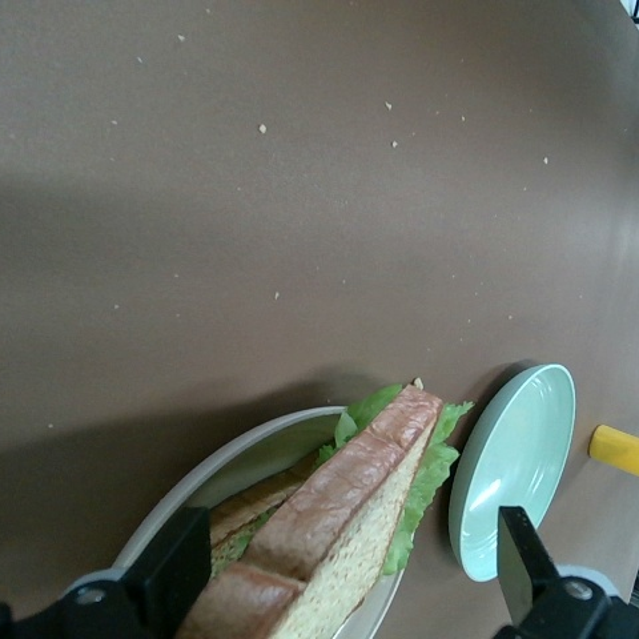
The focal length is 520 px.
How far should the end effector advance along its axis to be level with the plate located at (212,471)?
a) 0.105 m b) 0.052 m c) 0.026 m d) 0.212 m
b)
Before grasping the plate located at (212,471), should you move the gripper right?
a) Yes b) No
b)
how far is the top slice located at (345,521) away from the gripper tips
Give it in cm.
0.4 cm
